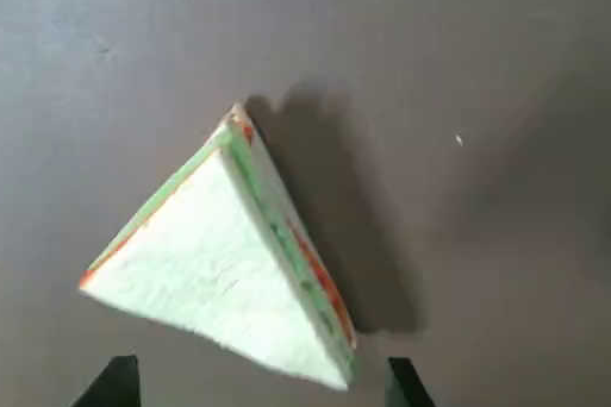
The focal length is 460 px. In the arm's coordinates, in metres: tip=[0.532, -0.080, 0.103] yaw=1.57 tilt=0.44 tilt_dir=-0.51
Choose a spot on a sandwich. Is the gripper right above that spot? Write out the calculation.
Sandwich: pixel (231, 263)
Going straight down, the gripper lands at: (307, 249)
Offset right in the picture ≈ -0.031 m
Offset up in the picture ≈ 0.002 m
Picture right, in the arm's axes = (cos(yaw), sin(yaw)) = (cos(1.57), sin(1.57)) = (0.001, 1.000)
Picture up, in the arm's axes = (-sin(yaw), cos(yaw)) = (-1.000, 0.001)
Move = offset right × picture right + offset up × picture up = -0.031 × (0.001, 1.000) + 0.002 × (-1.000, 0.001) = (-0.002, -0.031) m
New position = tip + move = (0.532, -0.080) + (-0.002, -0.031) = (0.530, -0.111) m
Distance to move = √((-0.002)² + (-0.031)²) = 0.031 m
Lined up (within 0.02 m)? 0.031 ≥ 0.02, so no
